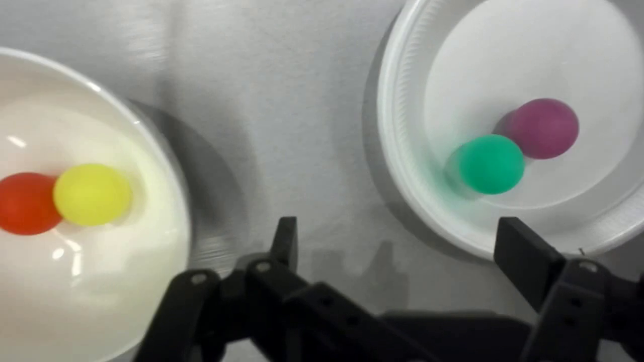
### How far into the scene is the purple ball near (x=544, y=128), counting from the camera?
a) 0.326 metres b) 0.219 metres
b) 0.219 metres

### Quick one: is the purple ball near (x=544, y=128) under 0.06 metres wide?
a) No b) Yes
b) Yes

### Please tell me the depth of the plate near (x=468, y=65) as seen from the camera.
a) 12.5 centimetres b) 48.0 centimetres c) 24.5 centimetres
c) 24.5 centimetres

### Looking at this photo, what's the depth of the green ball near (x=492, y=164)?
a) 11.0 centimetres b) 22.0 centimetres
b) 22.0 centimetres

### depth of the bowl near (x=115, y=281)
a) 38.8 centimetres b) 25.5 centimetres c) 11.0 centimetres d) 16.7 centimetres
b) 25.5 centimetres

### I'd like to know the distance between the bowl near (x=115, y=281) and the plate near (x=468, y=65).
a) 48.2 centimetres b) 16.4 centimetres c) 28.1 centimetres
c) 28.1 centimetres

